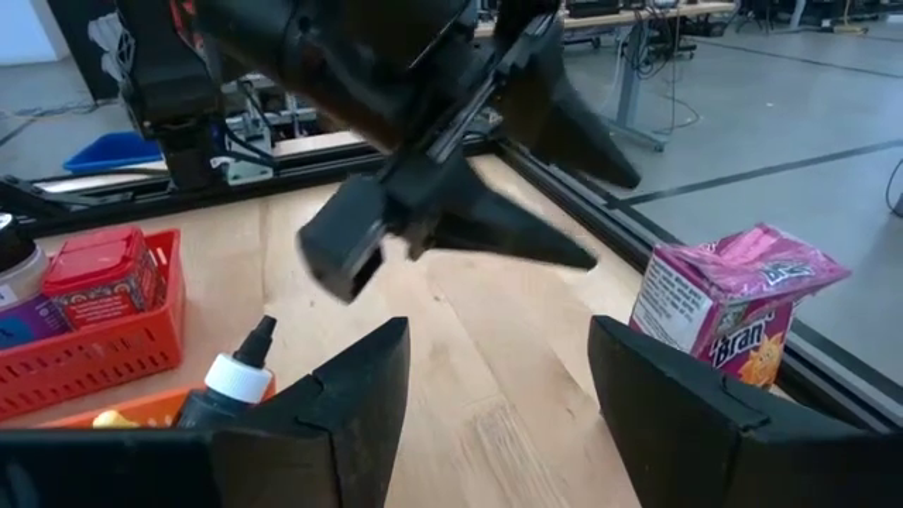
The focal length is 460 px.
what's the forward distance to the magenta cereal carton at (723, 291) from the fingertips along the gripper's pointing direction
Still 6.3 centimeters.

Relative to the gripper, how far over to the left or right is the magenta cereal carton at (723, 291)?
Roughly 9.2 centimeters right.

